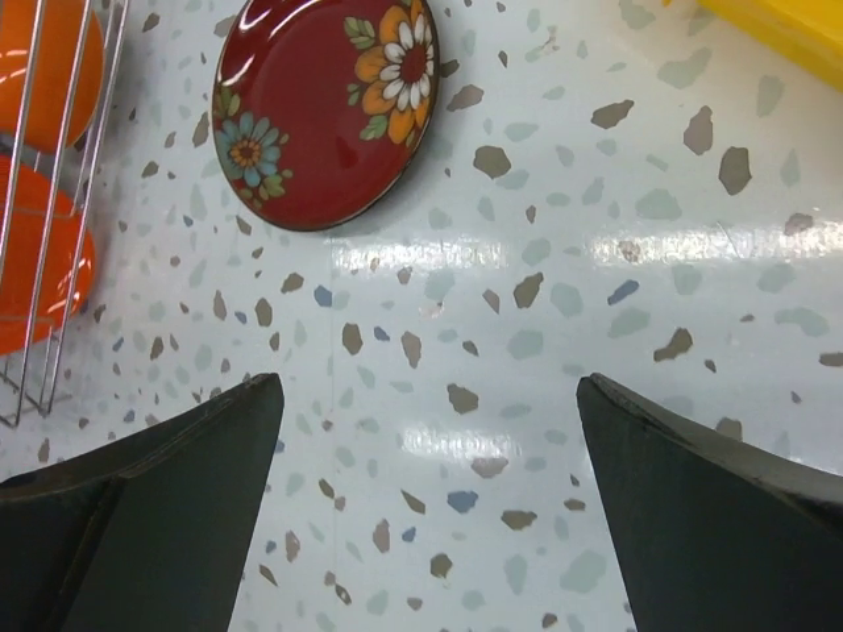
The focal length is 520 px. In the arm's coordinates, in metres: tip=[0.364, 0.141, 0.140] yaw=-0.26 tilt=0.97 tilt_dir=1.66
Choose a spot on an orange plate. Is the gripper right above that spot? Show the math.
Orange plate: at (33, 187)
Where the gripper would land: (542, 362)
Gap right in the image ≈ -0.338 m
Gap up in the image ≈ 0.116 m
Image right, in the arm's axes = (cos(yaw), sin(yaw)) = (cos(-0.26), sin(-0.26)) = (0.966, -0.257)
Image up, in the arm's axes = (-sin(yaw), cos(yaw)) = (0.257, 0.966)
Move = gap right * image right + gap up * image up = -0.338 * (0.966, -0.257) + 0.116 * (0.257, 0.966) = (-0.297, 0.199) m
Target = tip + move = (0.364, 0.141) + (-0.297, 0.199) = (0.067, 0.340) m
Length of the move = sqrt((-0.297)^2 + 0.199^2) = 0.358 m
Lined up (within 0.02 m)? 0.358 >= 0.02, so no
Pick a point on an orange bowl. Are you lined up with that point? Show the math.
Orange bowl: at (45, 137)
Where the gripper would land: (542, 362)
Gap right in the image ≈ -0.337 m
Gap up in the image ≈ 0.153 m
Image right, in the arm's axes = (cos(yaw), sin(yaw)) = (cos(-0.26), sin(-0.26)) = (0.966, -0.257)
Image up, in the arm's axes = (-sin(yaw), cos(yaw)) = (0.257, 0.966)
Move = gap right * image right + gap up * image up = -0.337 * (0.966, -0.257) + 0.153 * (0.257, 0.966) = (-0.286, 0.234) m
Target = tip + move = (0.364, 0.141) + (-0.286, 0.234) = (0.078, 0.375) m
Length of the move = sqrt((-0.286)^2 + 0.234^2) = 0.370 m
Lined up (within 0.02 m)? 0.370 >= 0.02, so no
